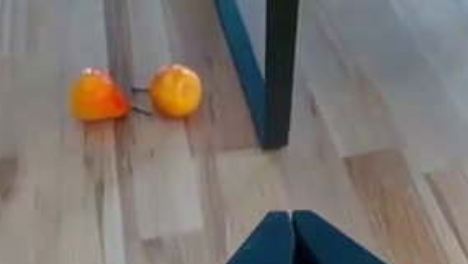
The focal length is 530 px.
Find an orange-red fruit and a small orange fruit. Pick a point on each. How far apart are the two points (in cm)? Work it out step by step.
Orange-red fruit: pixel (177, 81), depth ≈ 32.5 cm
Small orange fruit: pixel (97, 99), depth ≈ 32.2 cm
Difference across the image ≈ 5.0 cm
Depth difference = 32.5 - 32.2 = 0.3 cm
Straight-line distance = √(difference across the image² + depth difference²) = √(5.0² + 0.3²) = 5.0 cm
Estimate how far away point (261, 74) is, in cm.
36.2
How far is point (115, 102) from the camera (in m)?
0.327
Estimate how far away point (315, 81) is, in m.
0.363
